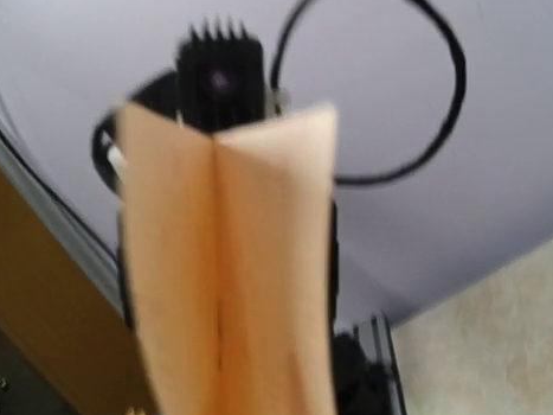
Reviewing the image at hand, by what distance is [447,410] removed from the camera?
2.019 feet

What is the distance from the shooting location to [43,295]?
1582mm

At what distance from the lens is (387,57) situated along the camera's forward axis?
0.72 m

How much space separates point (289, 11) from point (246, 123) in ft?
1.66

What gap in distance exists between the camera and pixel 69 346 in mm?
1632

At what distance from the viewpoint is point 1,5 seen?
725mm

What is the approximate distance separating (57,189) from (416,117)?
49.3cm

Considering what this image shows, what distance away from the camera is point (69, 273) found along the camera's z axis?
5.142ft

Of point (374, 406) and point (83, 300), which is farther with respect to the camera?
point (83, 300)

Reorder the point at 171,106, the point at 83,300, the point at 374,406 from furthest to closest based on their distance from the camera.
the point at 83,300
the point at 374,406
the point at 171,106

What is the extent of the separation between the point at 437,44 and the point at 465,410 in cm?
42.6

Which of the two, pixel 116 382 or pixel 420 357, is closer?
pixel 420 357

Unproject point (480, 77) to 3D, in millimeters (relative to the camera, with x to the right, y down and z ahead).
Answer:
(255, -161, 724)

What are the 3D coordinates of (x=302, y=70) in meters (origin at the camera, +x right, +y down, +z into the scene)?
(0.032, -0.169, 0.737)

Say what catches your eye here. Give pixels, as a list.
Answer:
- envelope [230,280]

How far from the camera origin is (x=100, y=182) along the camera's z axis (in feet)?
2.63

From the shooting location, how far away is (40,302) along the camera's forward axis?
1587 mm

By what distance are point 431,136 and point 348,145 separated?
107 millimetres
